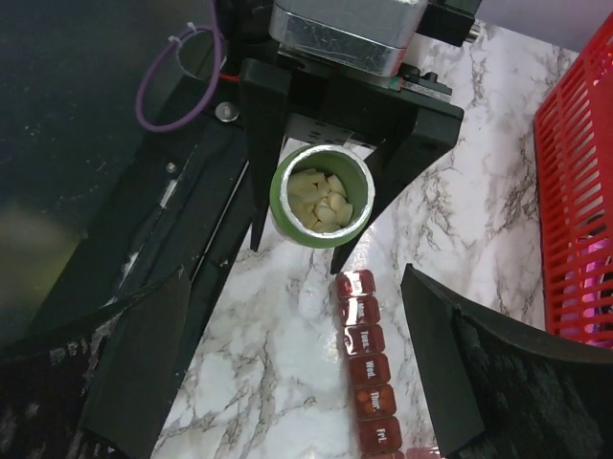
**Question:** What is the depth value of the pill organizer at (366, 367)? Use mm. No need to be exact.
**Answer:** About 362 mm from the camera.

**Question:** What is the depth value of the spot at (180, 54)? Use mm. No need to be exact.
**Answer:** About 505 mm from the camera.

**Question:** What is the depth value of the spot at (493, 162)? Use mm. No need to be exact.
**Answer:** About 499 mm from the camera.

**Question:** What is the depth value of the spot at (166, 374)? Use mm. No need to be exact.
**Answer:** About 126 mm from the camera.

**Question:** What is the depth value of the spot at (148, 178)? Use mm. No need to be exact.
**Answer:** About 433 mm from the camera.

